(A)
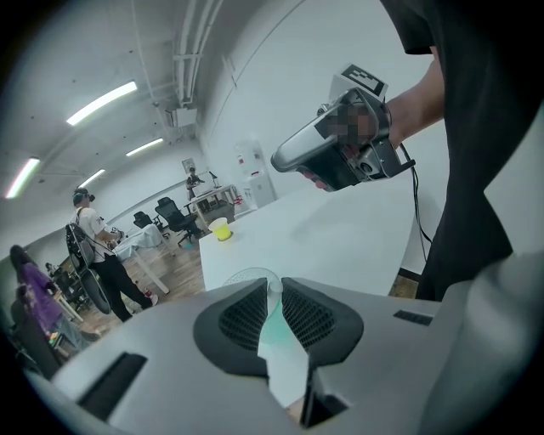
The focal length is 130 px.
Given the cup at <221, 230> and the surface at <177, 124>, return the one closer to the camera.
It looks like the cup at <221, 230> is nearer.
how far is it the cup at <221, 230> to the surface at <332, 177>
approx 0.41 m
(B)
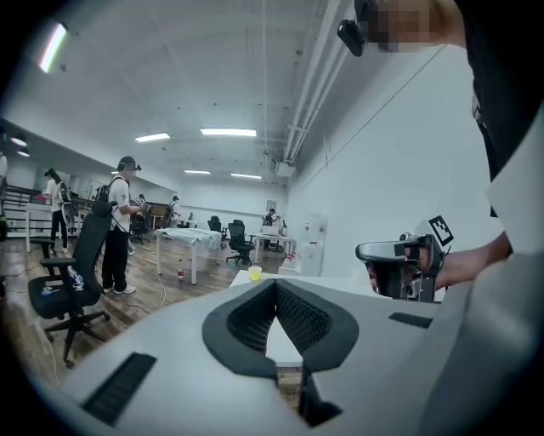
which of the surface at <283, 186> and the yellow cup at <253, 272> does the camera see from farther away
Probably the surface at <283, 186>.
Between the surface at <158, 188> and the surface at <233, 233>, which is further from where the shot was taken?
The surface at <158, 188> is the more distant one.
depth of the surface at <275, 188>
It's 5.16 m away.
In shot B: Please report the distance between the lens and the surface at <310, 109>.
Estimated at 1.44 m.
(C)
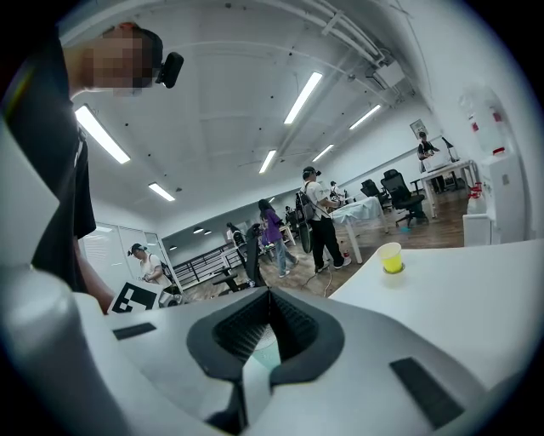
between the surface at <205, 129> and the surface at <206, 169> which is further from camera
The surface at <206, 169> is the more distant one.
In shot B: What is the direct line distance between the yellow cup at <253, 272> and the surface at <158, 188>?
Approximately 6.32 m.
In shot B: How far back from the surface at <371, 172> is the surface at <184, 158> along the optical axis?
About 3.46 m.
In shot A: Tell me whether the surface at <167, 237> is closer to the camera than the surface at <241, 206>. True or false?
false
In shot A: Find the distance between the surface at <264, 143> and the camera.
Around 1.36 m.
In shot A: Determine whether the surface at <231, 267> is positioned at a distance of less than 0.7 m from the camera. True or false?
true
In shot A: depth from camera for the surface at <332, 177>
It's 0.16 m away.
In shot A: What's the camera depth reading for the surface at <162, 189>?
Roughly 3.91 m.
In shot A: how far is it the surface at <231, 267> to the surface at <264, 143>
~1.44 m
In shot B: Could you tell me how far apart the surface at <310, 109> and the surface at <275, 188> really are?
About 3.75 m, straight-line.
